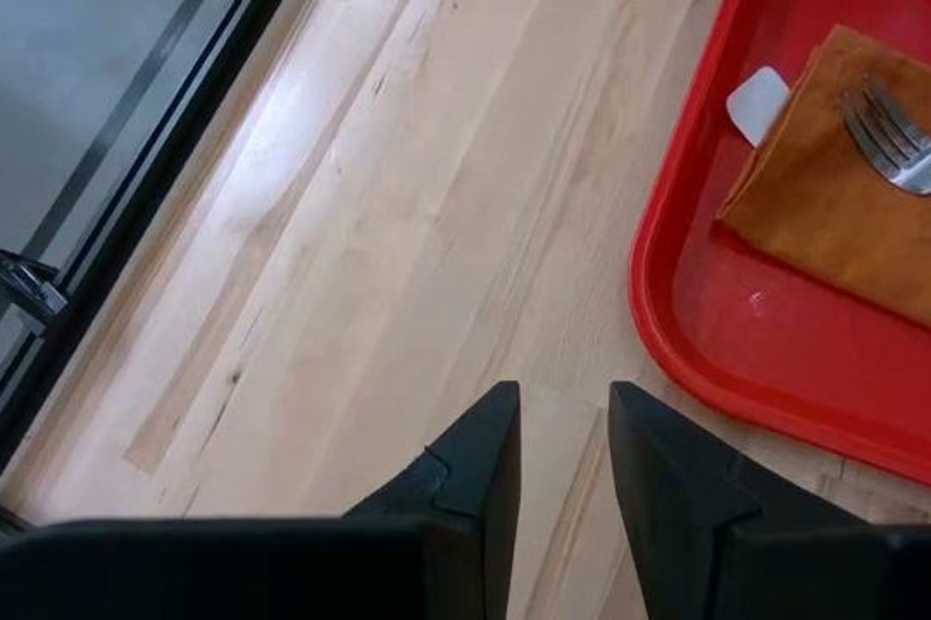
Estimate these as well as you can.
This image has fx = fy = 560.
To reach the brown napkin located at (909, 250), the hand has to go right.
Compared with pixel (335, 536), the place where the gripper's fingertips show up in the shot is higher.
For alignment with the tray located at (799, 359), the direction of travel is right.
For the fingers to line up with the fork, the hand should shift 17.4 centimeters right.
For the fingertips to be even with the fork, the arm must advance 17.7 centimeters.
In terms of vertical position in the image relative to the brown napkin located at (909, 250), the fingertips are further down.
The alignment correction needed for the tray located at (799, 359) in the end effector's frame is 11.7 centimeters right and 5.1 centimeters down.
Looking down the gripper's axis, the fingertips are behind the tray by 13.8 centimeters.
